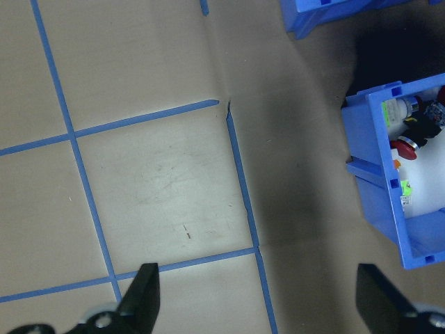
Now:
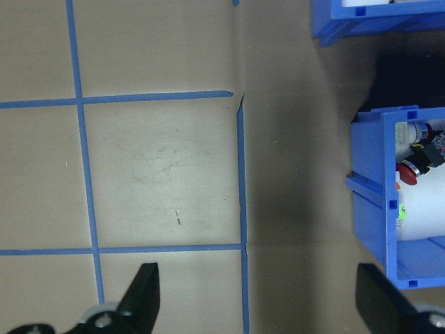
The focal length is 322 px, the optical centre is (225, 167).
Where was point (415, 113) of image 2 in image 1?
[399, 89]
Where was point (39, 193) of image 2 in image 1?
[49, 231]
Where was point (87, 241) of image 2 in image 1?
[103, 271]
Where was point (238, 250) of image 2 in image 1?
[252, 254]
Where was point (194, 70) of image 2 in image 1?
[177, 85]
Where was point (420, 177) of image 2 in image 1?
[419, 151]
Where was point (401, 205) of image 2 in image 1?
[405, 182]
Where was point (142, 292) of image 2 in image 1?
on the gripper
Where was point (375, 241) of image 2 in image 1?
[385, 222]
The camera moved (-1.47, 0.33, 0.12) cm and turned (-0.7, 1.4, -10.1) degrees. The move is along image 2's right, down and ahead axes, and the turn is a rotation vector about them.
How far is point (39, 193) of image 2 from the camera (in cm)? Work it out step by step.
Same point in image 1: (49, 231)
Lens distortion: small
Without the rotation = (49, 231) rotated by (0.7, -1.4, 10.1) degrees = (31, 195)
Shift in x = 31 - 39 = -8 px, too small to triangulate
Estimated depth ≈ 50.5 cm
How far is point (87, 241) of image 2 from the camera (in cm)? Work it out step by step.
Same point in image 1: (103, 271)
Lens distortion: small
Without the rotation = (103, 271) rotated by (0.7, -1.4, 10.1) degrees = (78, 244)
Shift in x = 78 - 87 = -9 px, too small to triangulate
Estimated depth ≈ 51.4 cm
